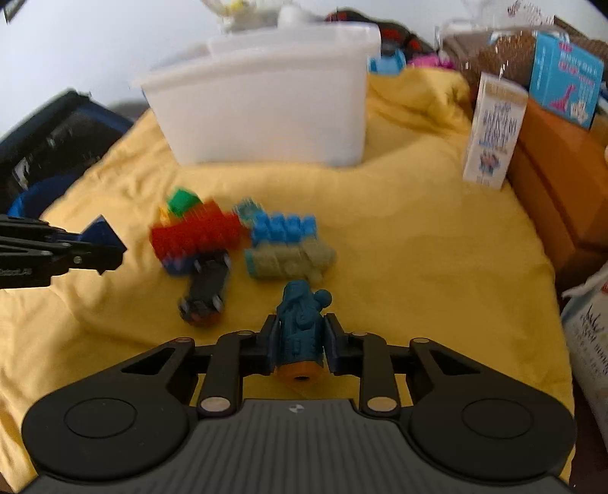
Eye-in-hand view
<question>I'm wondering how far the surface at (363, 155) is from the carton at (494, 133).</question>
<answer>The distance is about 151 millimeters.</answer>
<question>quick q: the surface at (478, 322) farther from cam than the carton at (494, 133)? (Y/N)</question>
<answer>N</answer>
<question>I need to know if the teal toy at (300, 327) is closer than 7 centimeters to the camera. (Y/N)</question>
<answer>N</answer>
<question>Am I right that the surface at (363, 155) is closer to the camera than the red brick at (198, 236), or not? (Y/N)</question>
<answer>N</answer>
